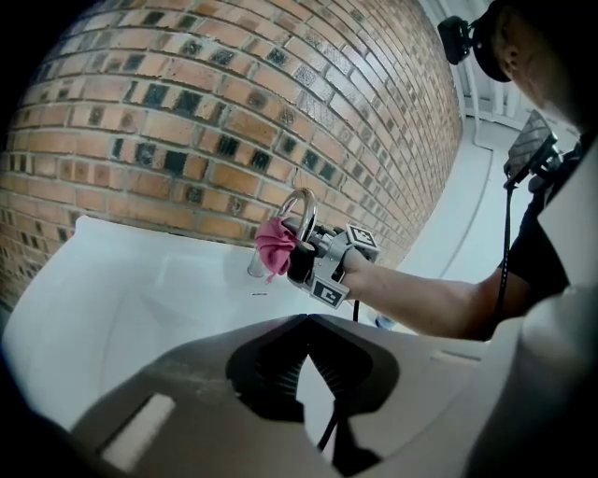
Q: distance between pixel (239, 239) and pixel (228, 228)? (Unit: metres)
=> 0.05 m
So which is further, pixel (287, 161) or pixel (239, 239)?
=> pixel (239, 239)
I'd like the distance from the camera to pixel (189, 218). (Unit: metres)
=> 0.28 m
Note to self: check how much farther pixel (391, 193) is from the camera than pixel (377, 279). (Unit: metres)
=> 0.37 m
